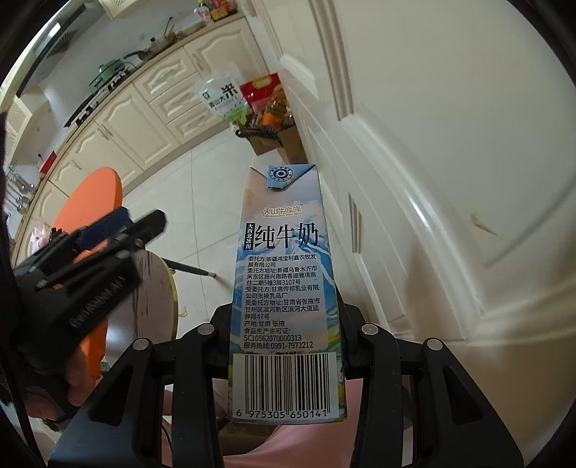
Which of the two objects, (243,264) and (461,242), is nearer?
(243,264)

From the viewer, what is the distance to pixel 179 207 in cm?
131.1

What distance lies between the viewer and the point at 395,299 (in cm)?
31.9

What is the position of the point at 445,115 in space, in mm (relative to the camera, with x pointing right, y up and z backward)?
(85, 63, -83)

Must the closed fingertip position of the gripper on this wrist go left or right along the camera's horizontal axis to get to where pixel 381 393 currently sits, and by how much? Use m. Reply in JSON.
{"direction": "right", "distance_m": 0.026}

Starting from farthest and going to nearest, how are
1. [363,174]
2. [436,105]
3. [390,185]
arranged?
[363,174], [390,185], [436,105]

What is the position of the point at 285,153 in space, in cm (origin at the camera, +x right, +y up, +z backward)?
(-0.2, 37.3, -99.4)

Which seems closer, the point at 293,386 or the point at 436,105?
the point at 293,386

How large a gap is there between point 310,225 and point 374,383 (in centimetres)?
6.8

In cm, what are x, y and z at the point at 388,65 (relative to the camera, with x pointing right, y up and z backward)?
(7.0, 11.4, -10.7)

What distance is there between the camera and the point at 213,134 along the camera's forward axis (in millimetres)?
1549

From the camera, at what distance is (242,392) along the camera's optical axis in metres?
0.059

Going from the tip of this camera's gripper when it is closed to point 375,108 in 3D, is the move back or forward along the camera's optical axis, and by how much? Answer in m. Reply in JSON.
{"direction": "forward", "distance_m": 0.031}

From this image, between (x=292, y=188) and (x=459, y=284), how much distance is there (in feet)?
0.418

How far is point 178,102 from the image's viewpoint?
4.034 feet

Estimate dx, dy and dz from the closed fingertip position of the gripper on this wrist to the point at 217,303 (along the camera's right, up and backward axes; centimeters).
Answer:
(-31.1, -28.2, -81.4)

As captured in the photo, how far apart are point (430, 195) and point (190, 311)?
108.5 cm

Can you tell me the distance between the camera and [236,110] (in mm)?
1322

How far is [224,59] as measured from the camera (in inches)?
42.39

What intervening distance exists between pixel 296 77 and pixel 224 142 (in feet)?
4.167

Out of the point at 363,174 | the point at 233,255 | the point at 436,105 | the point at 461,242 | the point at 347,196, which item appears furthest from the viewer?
the point at 233,255

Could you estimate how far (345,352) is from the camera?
0.072 m

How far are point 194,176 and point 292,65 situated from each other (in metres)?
1.231

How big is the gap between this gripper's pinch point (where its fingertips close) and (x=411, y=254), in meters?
0.133

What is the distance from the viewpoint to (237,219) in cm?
111.9

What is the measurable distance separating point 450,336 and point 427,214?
0.345 feet

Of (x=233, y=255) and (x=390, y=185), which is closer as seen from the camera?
(x=390, y=185)
